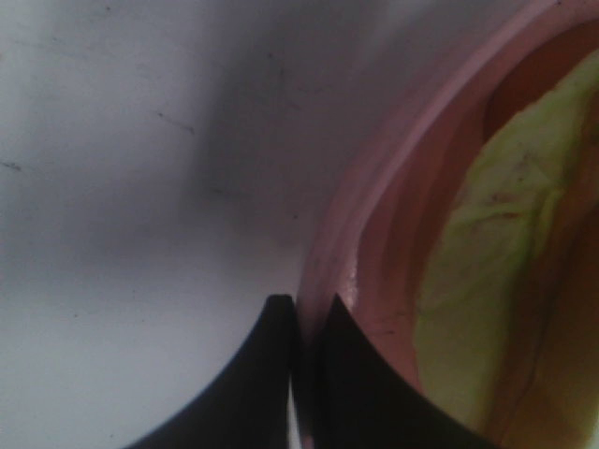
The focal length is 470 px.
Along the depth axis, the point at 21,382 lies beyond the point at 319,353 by 5 centimetres.
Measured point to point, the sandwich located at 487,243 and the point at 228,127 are 8 centimetres apart.
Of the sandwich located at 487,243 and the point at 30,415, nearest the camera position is the sandwich located at 487,243.
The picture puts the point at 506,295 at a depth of 12 centimetres.
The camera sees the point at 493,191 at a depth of 12 centimetres.
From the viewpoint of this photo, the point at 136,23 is 12 centimetres away.
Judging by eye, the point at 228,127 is 13 centimetres from the camera.
